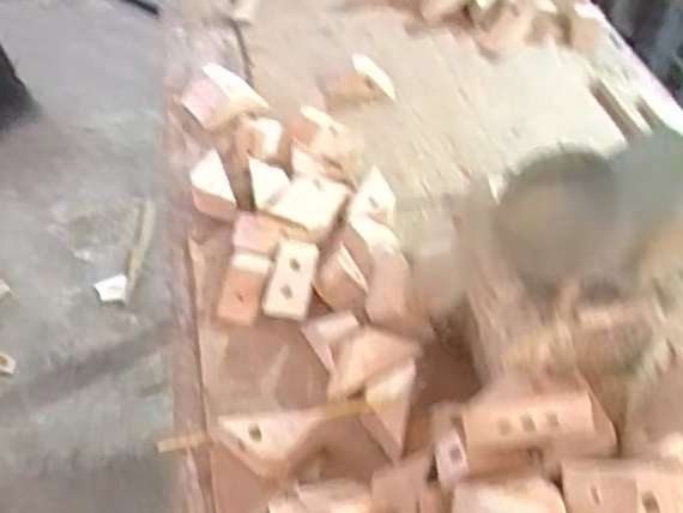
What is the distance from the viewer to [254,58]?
3.293ft

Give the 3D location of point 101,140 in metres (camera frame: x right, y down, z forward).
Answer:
(-0.749, -0.360, 2.260)

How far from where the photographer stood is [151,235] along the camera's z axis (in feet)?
6.266

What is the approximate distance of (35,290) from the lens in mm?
1795

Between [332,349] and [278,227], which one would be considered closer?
[332,349]

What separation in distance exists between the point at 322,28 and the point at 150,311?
3.028 ft

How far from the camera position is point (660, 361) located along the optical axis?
21.97 inches

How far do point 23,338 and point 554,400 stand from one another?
151.9 cm

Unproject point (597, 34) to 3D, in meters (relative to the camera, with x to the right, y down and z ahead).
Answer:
(0.384, -0.334, 1.088)

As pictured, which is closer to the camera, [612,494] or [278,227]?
[612,494]

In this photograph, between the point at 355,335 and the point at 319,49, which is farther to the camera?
the point at 319,49

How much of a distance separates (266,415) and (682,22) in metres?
2.343

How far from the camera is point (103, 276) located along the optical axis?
1.839 meters

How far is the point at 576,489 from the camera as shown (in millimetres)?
481

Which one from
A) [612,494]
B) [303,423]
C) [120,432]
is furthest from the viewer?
[120,432]

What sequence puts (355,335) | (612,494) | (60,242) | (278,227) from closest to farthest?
(612,494), (355,335), (278,227), (60,242)

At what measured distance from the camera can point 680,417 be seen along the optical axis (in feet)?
1.602

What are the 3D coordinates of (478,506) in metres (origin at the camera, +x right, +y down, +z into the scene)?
(0.087, 0.158, 0.458)

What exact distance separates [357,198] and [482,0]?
0.526m

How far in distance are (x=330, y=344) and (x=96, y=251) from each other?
1439mm

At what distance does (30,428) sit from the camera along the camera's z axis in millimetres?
1527

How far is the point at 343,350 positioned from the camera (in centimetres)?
61.9

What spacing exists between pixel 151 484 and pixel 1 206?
101.2cm
